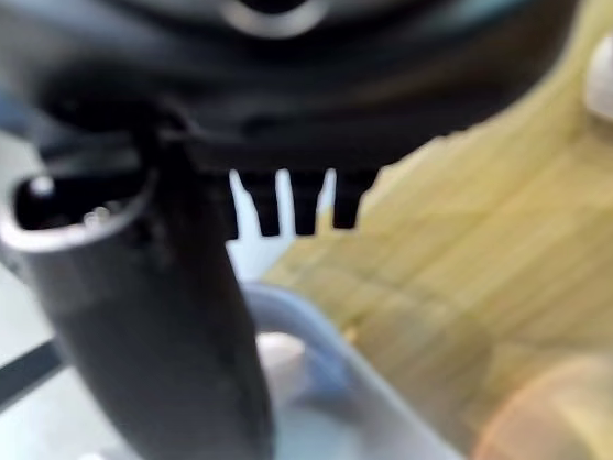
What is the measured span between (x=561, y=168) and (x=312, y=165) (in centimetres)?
14.7

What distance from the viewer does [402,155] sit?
69 millimetres

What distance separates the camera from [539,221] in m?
0.15

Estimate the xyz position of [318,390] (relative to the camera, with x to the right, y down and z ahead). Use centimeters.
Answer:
(0.5, 7.0, 14.3)

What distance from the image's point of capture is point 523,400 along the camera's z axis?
122 millimetres

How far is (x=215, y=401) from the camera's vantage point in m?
0.09

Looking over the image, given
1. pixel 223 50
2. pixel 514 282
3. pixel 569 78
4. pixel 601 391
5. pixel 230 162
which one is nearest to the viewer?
pixel 223 50

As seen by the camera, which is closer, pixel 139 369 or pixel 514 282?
pixel 139 369

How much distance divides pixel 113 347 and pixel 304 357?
0.10 metres

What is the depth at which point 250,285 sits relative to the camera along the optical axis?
15.4 centimetres

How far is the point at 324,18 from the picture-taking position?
0.05 metres

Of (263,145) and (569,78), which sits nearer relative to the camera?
(263,145)

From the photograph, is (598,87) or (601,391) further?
(598,87)

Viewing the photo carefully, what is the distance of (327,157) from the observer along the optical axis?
2.62 inches

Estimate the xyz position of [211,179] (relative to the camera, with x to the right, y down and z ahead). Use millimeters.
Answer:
(-22, -12, 78)

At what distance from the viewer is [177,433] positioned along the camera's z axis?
88mm

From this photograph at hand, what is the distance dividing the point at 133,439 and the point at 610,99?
0.21 meters

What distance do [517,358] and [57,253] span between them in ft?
0.50

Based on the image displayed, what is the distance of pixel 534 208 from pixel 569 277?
38 millimetres

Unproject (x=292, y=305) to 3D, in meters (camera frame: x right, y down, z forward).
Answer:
(-0.007, 0.036, 0.159)

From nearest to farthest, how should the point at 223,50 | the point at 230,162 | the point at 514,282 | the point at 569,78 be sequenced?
the point at 223,50 → the point at 230,162 → the point at 514,282 → the point at 569,78

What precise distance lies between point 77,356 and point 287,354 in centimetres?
9.9

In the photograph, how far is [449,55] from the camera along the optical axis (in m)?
0.05
